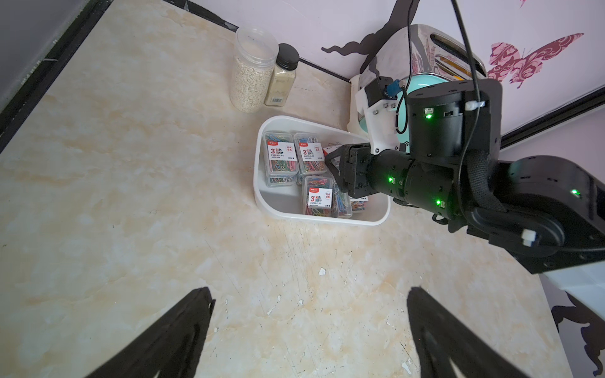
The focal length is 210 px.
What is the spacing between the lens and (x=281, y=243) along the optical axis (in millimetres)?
344

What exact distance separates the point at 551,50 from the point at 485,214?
0.65 metres

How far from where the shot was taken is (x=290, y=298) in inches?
12.63

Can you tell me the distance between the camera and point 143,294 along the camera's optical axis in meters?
0.26

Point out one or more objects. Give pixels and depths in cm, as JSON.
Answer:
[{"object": "white storage box", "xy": [288, 215], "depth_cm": 29.5}]

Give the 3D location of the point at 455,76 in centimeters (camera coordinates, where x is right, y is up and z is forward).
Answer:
(26.8, 17.5, 37.4)

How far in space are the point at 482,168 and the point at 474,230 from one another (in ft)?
0.17

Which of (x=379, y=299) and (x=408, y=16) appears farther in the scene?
(x=408, y=16)

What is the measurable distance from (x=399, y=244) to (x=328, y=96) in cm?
34.7

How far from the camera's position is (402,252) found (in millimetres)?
427

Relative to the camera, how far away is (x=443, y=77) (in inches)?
13.77

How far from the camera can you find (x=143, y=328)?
0.819ft

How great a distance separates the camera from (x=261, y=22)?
19.14 inches

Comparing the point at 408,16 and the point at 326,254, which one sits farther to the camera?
the point at 408,16

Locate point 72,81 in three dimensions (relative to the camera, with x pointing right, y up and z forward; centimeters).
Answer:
(-34.5, 14.0, 31.3)

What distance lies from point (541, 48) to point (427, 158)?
62.4 centimetres

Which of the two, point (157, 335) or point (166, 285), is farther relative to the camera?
point (166, 285)
